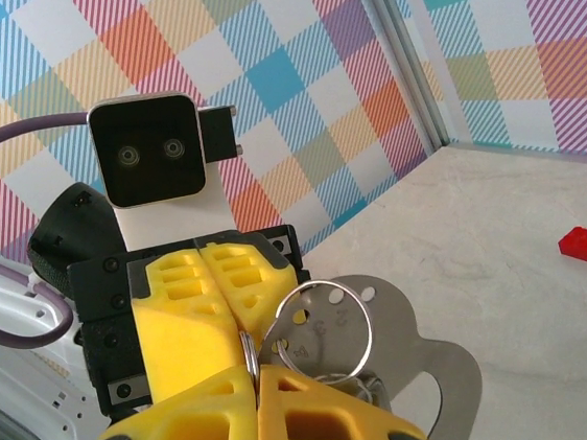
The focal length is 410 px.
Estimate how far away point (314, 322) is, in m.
0.111
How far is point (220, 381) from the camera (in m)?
0.082
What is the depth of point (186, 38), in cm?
68.4
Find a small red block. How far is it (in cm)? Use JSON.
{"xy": [574, 245], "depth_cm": 46.8}
